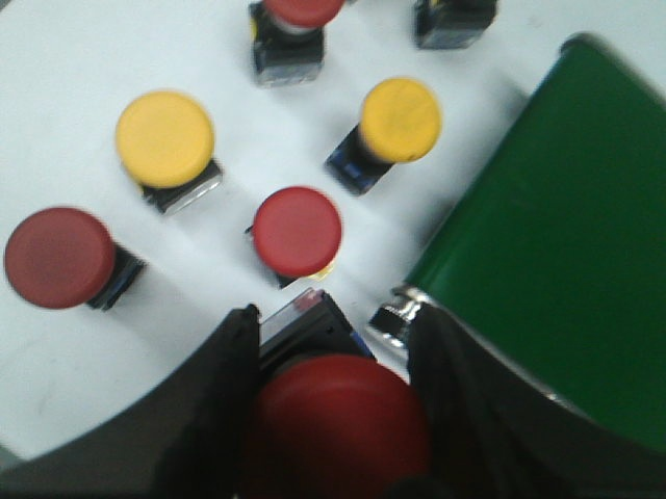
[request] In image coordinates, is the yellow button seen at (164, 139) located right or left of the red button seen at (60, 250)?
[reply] right
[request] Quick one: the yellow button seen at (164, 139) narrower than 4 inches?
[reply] yes
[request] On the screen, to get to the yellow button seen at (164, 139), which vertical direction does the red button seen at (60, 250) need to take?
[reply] up
